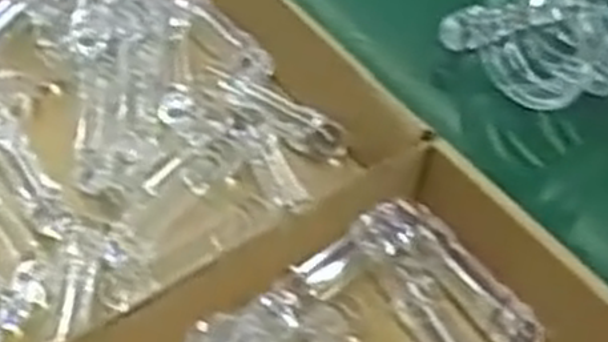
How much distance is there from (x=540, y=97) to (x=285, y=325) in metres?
0.226

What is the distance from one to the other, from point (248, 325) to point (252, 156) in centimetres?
10.8

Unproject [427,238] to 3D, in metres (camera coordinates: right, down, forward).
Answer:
(0.062, 0.034, 0.543)

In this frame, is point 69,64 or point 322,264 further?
point 69,64

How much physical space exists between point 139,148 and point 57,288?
0.098 meters

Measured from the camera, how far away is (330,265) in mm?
526

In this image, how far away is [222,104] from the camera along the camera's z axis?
0.602m

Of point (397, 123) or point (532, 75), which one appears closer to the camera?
point (397, 123)

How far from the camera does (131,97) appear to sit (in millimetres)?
596

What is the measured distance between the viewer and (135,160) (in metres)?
0.568

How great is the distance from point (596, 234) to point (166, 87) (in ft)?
2.351

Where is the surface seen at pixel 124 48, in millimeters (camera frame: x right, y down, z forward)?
(-105, -72, 616)

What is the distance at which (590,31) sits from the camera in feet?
2.001

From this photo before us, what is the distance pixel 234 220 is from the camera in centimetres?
54.6

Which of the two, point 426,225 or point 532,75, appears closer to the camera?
point 426,225

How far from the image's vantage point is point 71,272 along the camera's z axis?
0.516 meters

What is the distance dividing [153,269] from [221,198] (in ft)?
0.182

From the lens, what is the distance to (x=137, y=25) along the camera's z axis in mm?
625

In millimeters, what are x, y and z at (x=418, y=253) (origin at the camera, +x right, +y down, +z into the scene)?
(57, 41, 538)

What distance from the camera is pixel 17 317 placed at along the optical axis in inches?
19.99

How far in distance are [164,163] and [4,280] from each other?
0.110 metres
